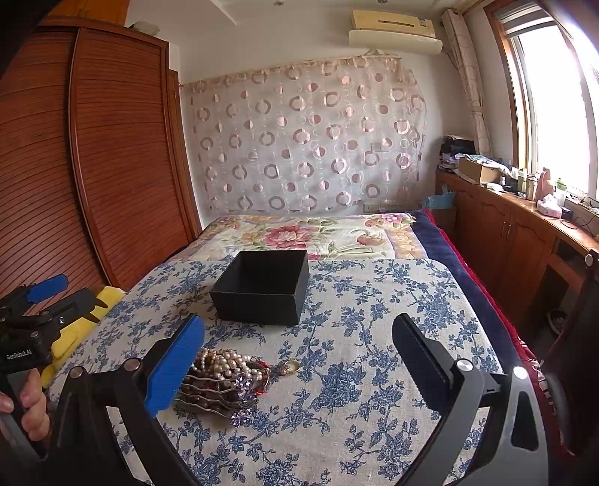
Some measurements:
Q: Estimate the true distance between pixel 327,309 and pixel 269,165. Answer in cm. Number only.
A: 200.0
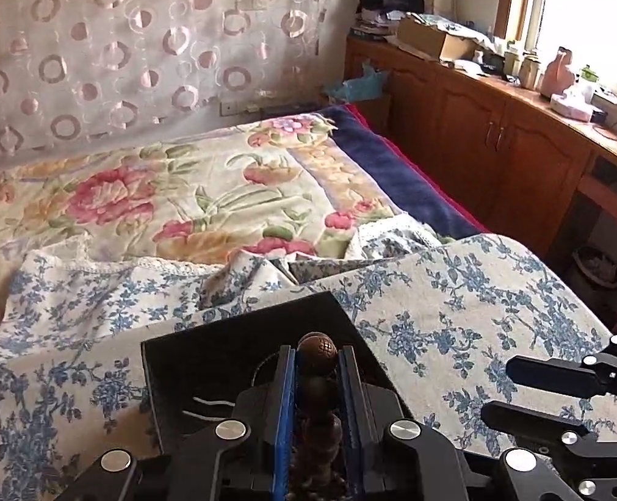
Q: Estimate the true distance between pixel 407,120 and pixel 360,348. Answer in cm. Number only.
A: 172.3
